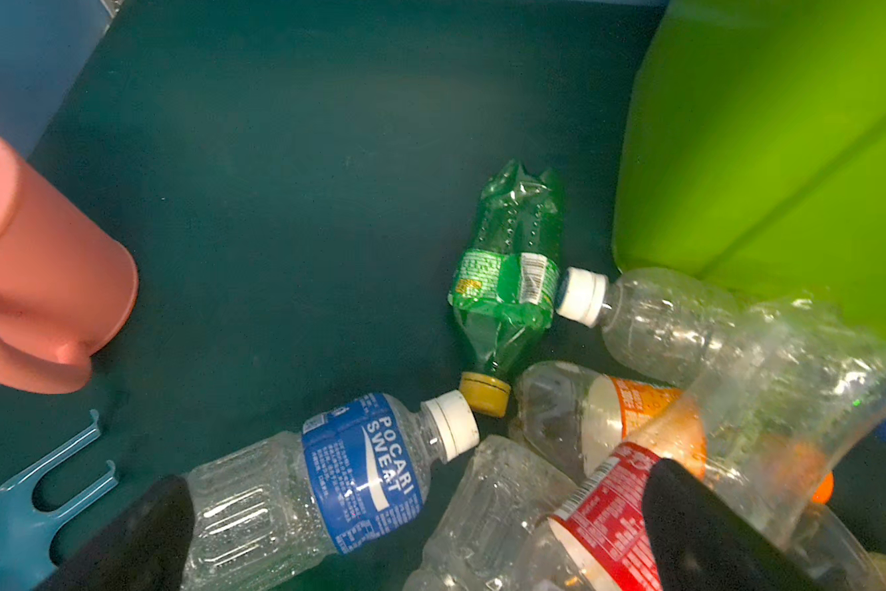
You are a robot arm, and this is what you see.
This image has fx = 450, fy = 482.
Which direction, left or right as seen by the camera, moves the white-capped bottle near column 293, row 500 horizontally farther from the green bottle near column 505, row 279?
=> left
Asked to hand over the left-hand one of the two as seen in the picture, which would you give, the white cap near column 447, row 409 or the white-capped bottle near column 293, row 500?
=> the white-capped bottle
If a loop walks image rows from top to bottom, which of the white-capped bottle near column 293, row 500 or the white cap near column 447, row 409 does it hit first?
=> the white cap
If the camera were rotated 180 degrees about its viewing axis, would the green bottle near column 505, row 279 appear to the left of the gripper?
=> yes
